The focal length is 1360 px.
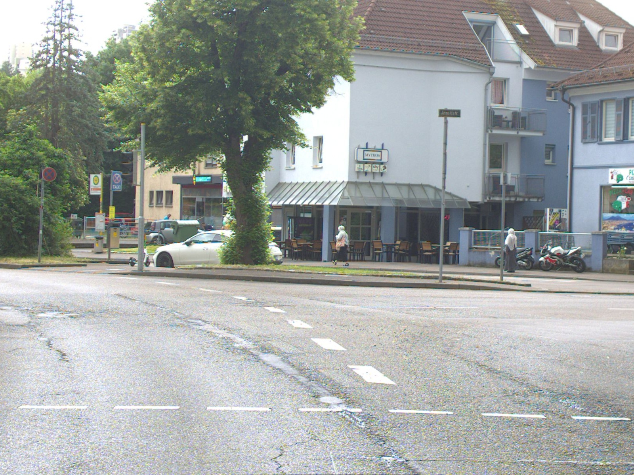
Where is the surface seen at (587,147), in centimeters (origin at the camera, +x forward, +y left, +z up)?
(5450, -1088, 359)

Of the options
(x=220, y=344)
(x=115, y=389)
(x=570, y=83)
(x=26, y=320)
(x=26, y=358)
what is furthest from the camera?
(x=570, y=83)

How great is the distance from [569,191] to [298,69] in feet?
83.1

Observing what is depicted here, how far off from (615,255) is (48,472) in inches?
1657

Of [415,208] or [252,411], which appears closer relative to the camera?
[252,411]

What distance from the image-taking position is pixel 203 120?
132ft

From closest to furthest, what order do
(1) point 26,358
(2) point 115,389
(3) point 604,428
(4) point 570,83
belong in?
(3) point 604,428, (2) point 115,389, (1) point 26,358, (4) point 570,83

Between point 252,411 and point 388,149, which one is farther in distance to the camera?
point 388,149

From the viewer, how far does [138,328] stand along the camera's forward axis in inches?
701

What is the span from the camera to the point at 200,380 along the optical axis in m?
12.3

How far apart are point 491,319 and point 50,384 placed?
11.1m

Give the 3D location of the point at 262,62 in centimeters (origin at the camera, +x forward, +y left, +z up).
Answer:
(3706, 150, 475)

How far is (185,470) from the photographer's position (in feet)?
26.2

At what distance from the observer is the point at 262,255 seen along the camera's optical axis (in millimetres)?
38843

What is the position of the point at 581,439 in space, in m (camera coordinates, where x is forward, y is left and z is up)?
(9.57, -1.87, -1.42)

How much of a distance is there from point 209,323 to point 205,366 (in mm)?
5410

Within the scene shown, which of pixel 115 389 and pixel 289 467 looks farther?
pixel 115 389

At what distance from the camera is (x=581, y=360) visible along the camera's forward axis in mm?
15547

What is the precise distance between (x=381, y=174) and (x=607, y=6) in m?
16.9

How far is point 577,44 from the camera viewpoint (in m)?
62.1

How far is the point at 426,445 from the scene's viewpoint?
8942 millimetres

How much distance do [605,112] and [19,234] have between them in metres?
23.7

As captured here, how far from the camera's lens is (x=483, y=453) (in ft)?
29.0
